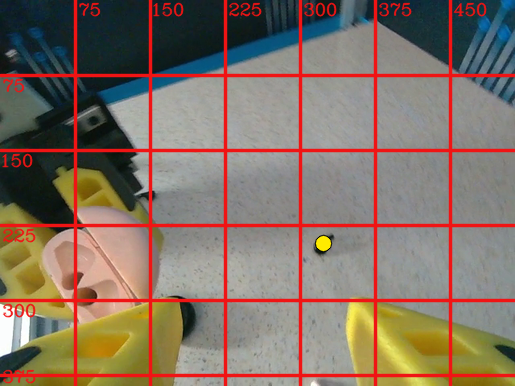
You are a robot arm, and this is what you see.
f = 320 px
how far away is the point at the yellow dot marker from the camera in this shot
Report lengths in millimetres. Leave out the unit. 376
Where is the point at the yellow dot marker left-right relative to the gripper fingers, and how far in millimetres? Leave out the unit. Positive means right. +75
